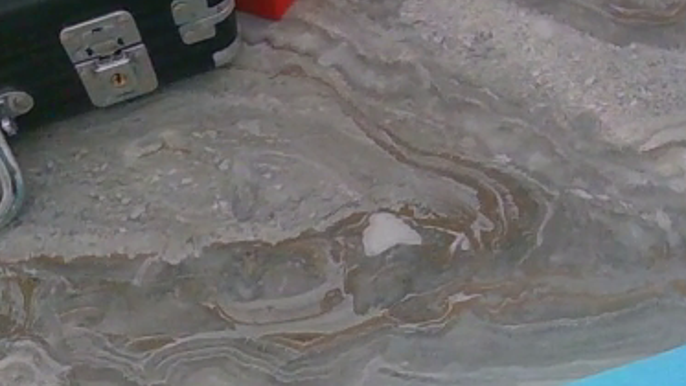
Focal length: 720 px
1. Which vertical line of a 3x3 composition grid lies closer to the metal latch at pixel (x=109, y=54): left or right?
Left
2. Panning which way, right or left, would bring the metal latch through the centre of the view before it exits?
Left
